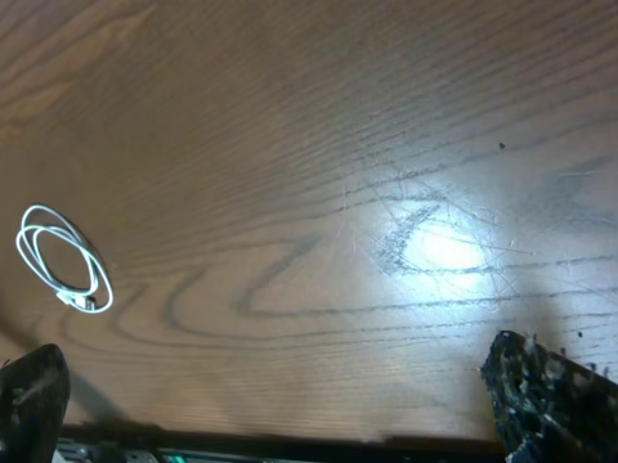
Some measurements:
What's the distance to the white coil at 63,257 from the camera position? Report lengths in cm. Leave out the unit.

42.2

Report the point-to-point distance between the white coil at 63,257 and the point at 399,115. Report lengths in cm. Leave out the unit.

37.5

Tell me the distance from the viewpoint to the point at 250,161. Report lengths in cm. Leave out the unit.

28.1

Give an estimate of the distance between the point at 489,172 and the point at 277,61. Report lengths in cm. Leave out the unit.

13.3

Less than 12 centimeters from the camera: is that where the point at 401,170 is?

No.

